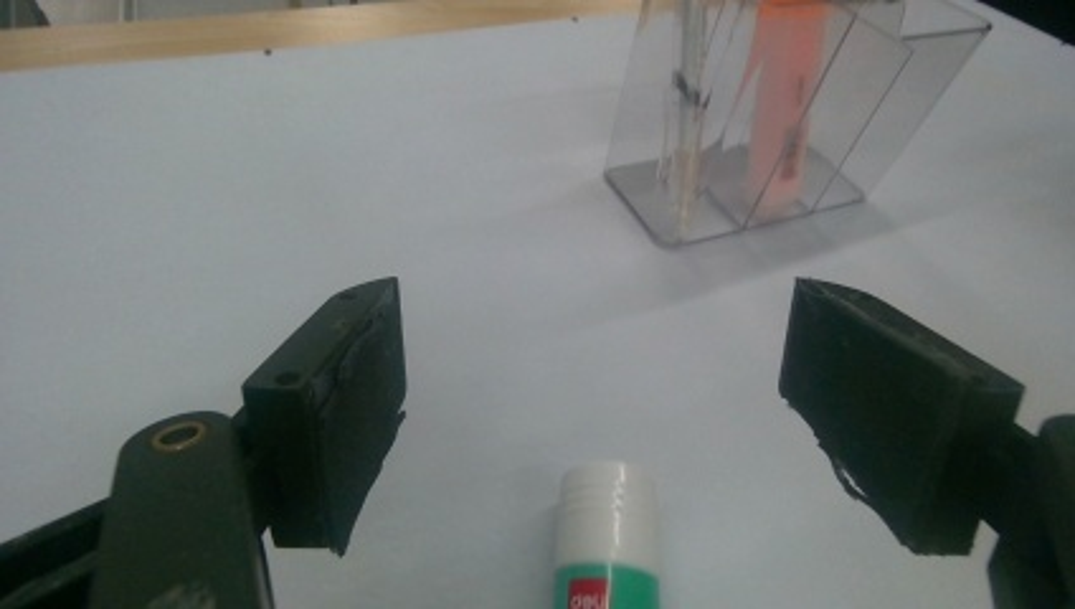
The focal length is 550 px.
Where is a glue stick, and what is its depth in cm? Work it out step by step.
Location: (607, 539)
Edge pixels: (556, 535), (657, 535)
Size in the image = 657 − 556 = 101 px
Actual size ≈ 2.5 cm
Depth = focal length × actual size / size in the image = 550 × 2.5 / 101 = 13.6 cm
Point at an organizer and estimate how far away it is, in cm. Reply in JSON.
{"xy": [787, 115], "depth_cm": 20.1}
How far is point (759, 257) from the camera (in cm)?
24.2
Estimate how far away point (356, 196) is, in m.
0.237
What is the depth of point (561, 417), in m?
0.178
